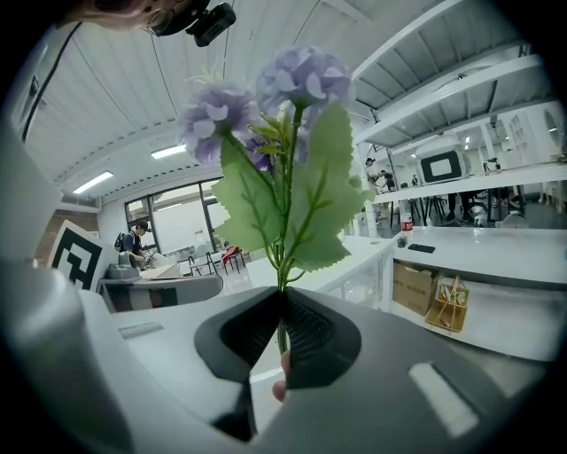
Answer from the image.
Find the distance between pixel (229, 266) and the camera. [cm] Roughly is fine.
323 cm

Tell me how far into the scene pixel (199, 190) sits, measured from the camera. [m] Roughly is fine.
3.44 m

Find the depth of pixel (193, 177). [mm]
3276 mm

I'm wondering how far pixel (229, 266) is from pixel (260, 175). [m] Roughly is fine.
3.63 m

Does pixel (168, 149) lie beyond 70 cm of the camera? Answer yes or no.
yes

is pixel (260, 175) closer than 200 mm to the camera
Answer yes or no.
yes

